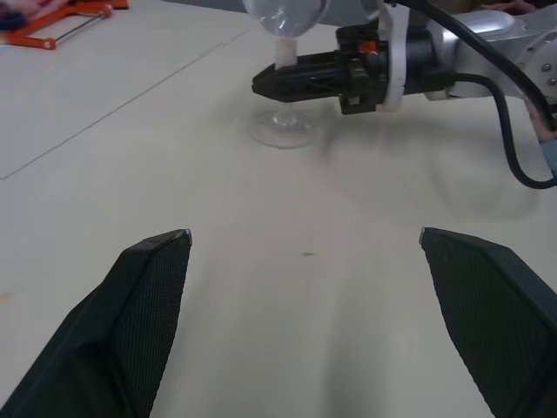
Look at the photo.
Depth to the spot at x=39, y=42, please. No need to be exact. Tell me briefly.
Somewhere near 45cm.
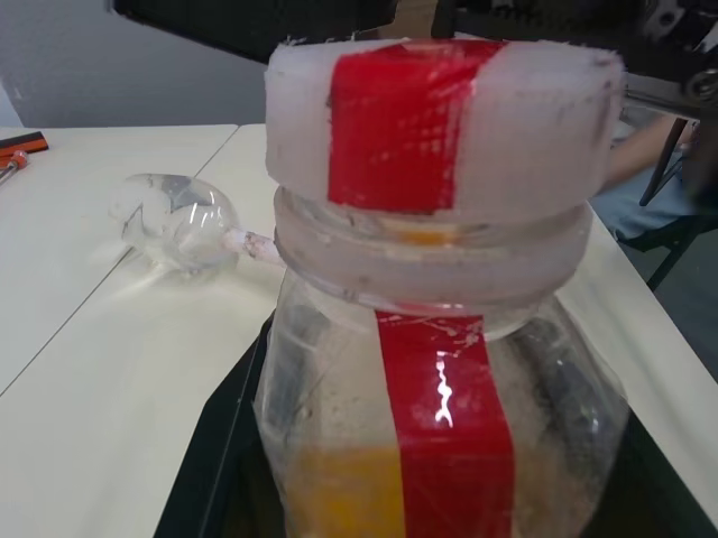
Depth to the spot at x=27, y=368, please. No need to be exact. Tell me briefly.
Somewhere near 27cm.
